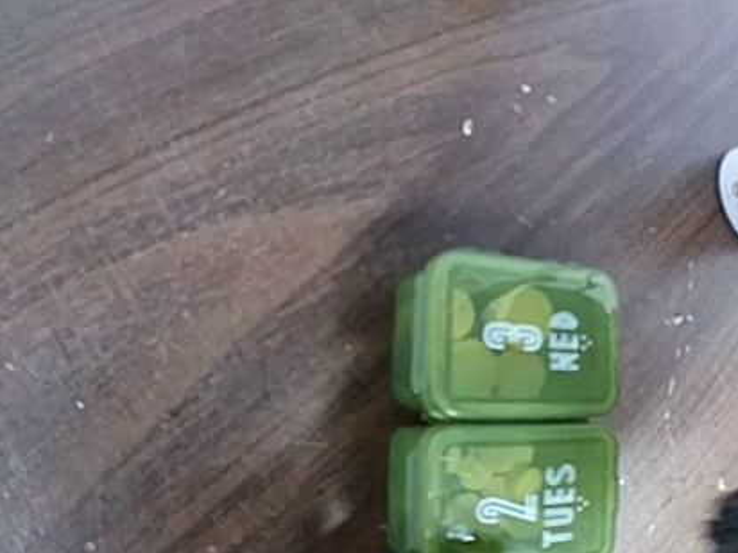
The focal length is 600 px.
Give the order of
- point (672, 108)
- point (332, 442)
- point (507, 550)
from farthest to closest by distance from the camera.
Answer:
point (672, 108), point (332, 442), point (507, 550)

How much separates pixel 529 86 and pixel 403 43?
34 millimetres

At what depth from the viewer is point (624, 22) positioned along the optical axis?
15.9cm

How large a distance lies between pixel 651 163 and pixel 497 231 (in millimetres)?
57

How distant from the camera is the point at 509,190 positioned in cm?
13.4

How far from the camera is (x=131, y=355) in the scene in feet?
0.342

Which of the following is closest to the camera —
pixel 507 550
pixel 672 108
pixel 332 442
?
pixel 507 550

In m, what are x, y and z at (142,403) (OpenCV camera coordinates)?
(-0.042, 0.023, 0.103)

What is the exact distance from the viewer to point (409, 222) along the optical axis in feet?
0.412

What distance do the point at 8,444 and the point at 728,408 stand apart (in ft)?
0.571

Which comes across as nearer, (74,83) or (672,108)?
(74,83)

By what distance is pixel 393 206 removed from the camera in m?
0.125

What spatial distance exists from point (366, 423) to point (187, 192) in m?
0.056

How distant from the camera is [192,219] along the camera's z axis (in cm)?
11.2

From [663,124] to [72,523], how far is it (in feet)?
0.577

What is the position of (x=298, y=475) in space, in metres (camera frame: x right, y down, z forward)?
(-0.014, 0.037, 0.109)

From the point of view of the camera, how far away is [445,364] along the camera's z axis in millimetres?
96

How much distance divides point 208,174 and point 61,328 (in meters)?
0.041

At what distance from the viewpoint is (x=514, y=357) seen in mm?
99

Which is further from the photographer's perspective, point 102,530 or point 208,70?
point 208,70

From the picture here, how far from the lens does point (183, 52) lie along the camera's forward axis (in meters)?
0.117

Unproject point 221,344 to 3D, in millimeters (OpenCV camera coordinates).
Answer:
(-28, 13, 110)

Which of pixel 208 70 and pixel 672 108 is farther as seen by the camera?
pixel 672 108
